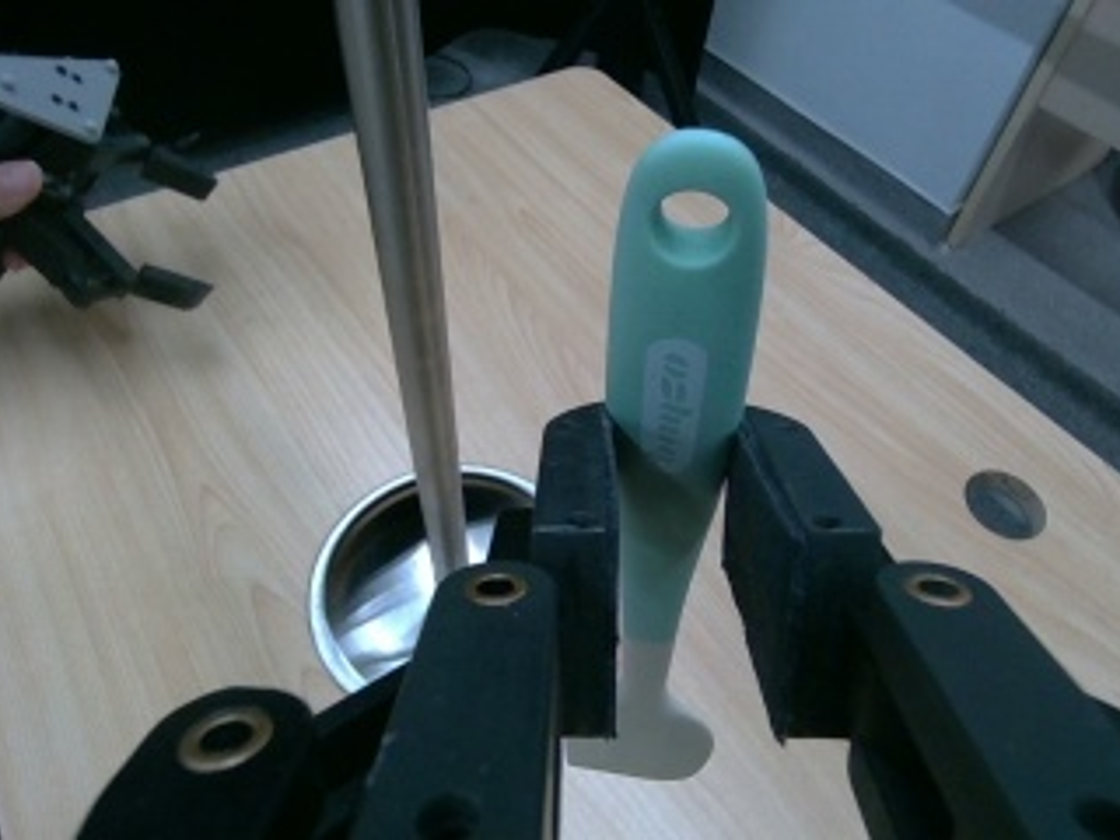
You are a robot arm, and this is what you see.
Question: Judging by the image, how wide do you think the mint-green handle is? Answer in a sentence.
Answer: From the image, the width of the mint-green handle is estimated at 0.017 metres.

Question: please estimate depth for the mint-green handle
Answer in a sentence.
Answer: Measured from the camera, the mint-green handle is 0.085 metres away.

